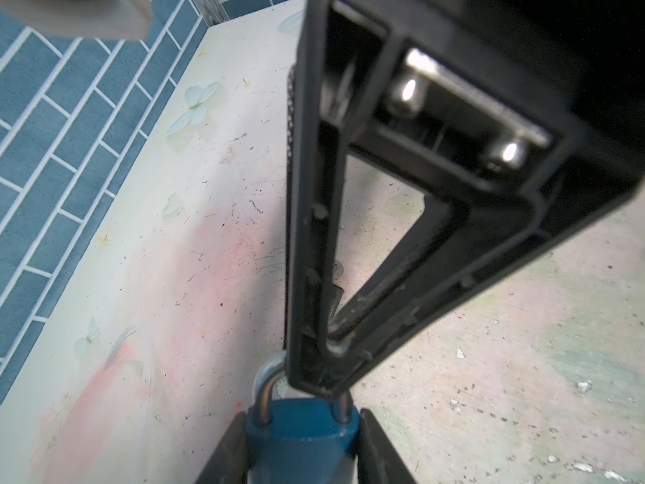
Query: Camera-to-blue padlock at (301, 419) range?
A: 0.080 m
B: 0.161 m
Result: A
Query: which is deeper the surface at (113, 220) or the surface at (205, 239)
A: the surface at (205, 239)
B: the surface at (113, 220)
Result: B
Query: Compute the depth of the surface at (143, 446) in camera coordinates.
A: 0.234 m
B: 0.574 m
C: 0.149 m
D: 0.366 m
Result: A
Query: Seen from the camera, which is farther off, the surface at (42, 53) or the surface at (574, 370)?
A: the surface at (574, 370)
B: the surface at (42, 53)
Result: B
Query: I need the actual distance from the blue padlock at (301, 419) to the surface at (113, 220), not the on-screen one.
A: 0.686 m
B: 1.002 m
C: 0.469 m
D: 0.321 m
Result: C
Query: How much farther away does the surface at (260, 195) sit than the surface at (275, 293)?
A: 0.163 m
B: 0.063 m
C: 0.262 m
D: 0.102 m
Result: B
